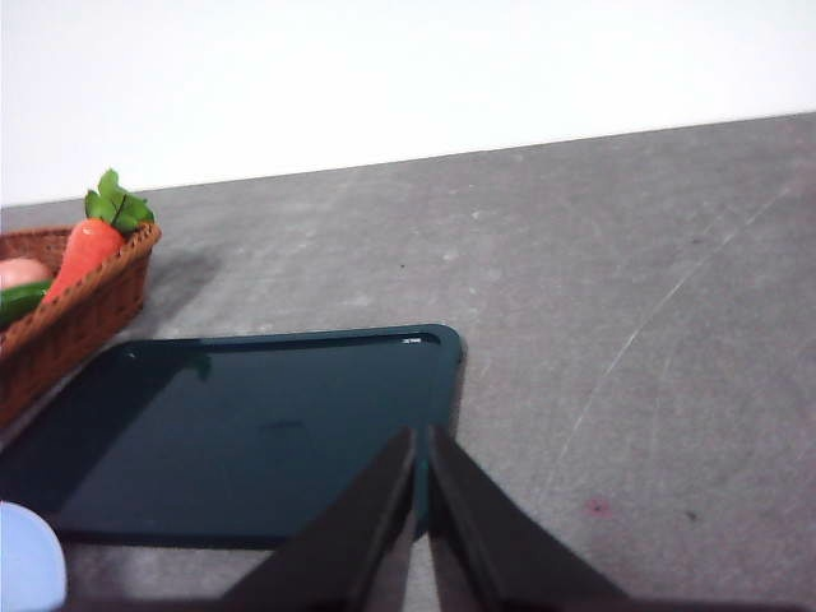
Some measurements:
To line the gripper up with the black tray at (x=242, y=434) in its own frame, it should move 100 millimetres left and 115 millimetres down.
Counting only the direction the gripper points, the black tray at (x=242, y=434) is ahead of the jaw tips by 174 millimetres.
